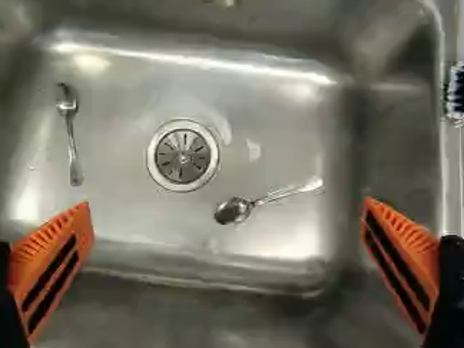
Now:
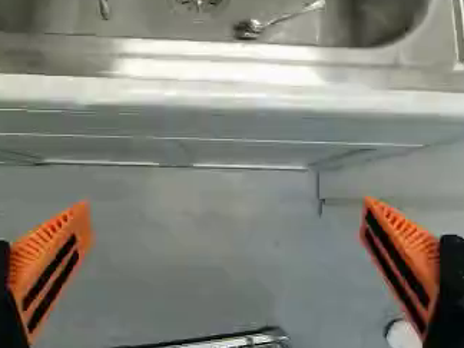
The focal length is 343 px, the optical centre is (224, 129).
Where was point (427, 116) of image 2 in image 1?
out of view
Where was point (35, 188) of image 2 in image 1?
hidden
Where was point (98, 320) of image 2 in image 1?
out of view
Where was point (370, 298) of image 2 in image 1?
out of view
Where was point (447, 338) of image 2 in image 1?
on the gripper
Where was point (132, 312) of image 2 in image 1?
out of view
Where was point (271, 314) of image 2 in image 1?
out of view
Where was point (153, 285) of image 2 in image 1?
out of view
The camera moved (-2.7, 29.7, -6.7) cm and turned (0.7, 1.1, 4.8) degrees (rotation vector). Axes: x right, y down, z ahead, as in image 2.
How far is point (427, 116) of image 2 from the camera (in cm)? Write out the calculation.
In image 1: out of view, so can't triangulate
Depth by eye ≈ 35.3 cm
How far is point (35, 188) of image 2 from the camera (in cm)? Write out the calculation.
In image 1: hidden, so can't triangulate
Depth by eye ≈ 112.1 cm
